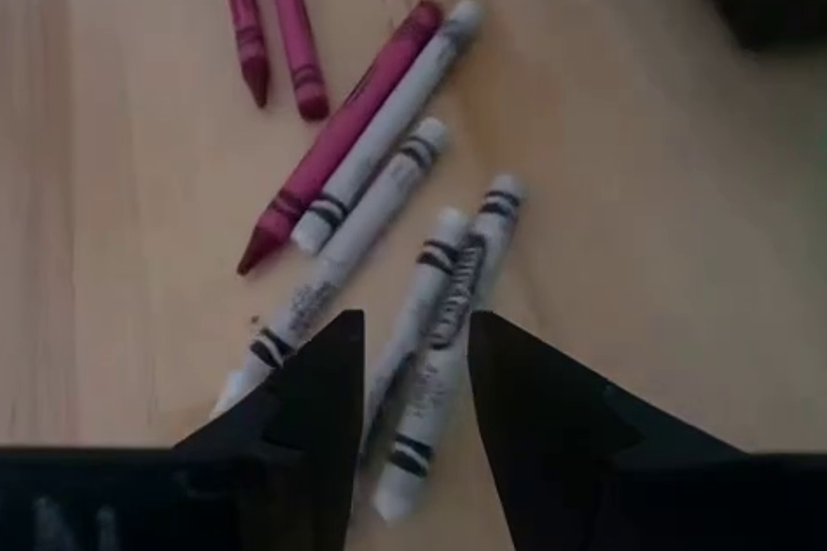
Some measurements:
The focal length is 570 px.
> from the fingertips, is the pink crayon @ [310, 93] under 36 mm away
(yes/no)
No
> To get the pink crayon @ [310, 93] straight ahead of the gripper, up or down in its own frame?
Up
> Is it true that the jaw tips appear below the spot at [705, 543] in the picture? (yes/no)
No
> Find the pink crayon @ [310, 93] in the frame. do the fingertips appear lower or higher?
Lower
